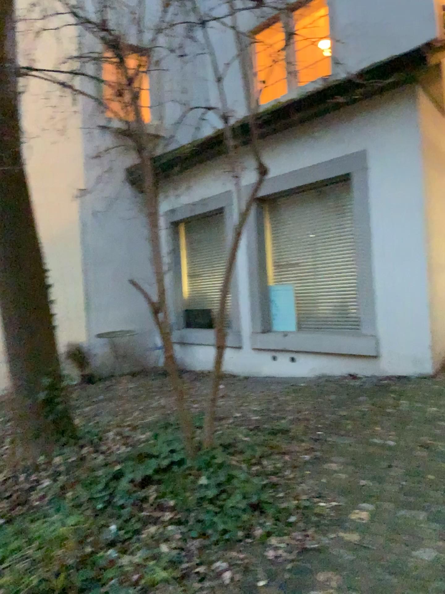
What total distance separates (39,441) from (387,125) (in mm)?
4057

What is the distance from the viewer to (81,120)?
10.8 ft

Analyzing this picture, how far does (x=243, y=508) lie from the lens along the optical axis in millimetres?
2496

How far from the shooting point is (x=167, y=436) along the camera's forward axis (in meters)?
3.24

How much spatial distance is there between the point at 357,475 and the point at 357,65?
7.43 ft

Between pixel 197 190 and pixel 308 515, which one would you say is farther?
pixel 197 190

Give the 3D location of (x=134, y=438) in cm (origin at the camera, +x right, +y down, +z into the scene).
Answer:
(-59, 100, 332)

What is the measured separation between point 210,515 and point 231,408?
71.4 inches

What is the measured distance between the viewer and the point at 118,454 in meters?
2.99

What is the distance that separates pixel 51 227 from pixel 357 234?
297 centimetres

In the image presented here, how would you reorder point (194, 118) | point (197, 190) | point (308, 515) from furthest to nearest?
point (197, 190)
point (194, 118)
point (308, 515)

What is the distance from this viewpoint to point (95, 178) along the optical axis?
11.4 ft

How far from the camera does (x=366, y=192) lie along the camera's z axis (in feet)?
15.7

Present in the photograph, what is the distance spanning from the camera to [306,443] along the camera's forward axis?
3.34 metres

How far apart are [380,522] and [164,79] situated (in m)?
2.69

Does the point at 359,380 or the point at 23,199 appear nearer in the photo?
the point at 23,199

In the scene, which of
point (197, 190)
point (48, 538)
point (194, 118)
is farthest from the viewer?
point (197, 190)

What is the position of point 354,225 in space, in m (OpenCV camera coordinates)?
(1.34, -0.66, 4.96)

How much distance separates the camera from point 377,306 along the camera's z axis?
15.9ft

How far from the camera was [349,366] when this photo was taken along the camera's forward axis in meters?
5.00

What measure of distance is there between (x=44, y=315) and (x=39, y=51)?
1.70m

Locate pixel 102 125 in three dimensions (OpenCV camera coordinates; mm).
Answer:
(-825, -1139, 3402)

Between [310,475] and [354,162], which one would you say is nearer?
[310,475]
